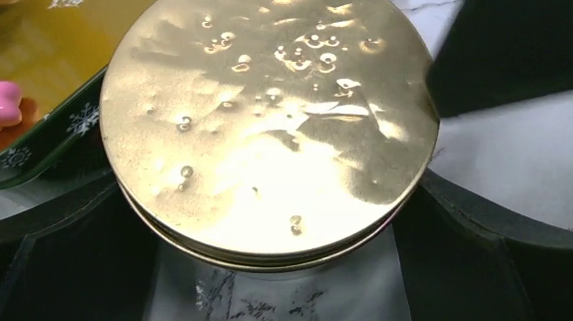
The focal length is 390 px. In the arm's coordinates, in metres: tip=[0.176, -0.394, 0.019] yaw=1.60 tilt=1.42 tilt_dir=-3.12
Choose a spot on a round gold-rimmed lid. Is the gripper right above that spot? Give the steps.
Round gold-rimmed lid: pixel (270, 123)
Going straight down, the gripper lands at: (283, 159)
Error right in the picture ≈ -0.004 m
Error up in the picture ≈ -0.018 m (as if seen from straight overhead; perspective puts the point's pixel above the landing spot)
Picture right, in the arm's axes = (cos(yaw), sin(yaw)) = (cos(1.60), sin(1.60)) = (-0.029, 1.000)
Picture up, in the arm's axes = (-sin(yaw), cos(yaw)) = (-1.000, -0.029)
Move = error right × picture right + error up × picture up = -0.004 × (-0.029, 1.000) + (-0.018) × (-1.000, -0.029) = (0.018, -0.003) m
Target = tip + move = (0.176, -0.394) + (0.018, -0.003) = (0.194, -0.397) m
Length of the move = √(0.018² + (-0.003)²) = 0.018 m
Lined up (within 0.02 m)? 0.018 < 0.02, so yes
